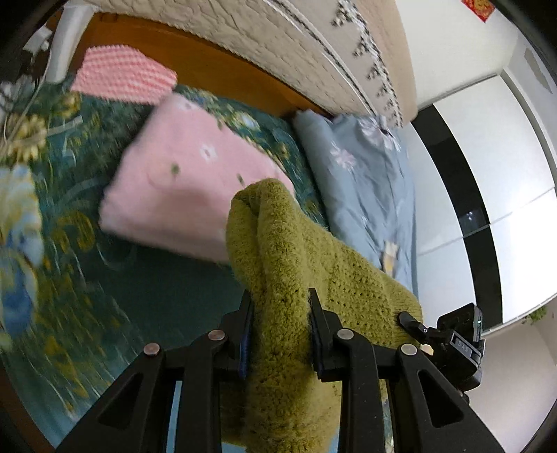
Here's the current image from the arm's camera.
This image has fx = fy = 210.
| farther target (point (x=436, y=226), point (x=382, y=114)) | Point (x=436, y=226) |
| point (x=281, y=300) z-depth | 4.0 inches |
| distance from camera to point (x=154, y=304) | 9.0 inches |
| point (x=221, y=150) depth | 11.5 inches |
| lens-to-point (x=401, y=163) distance | 30.8 inches |
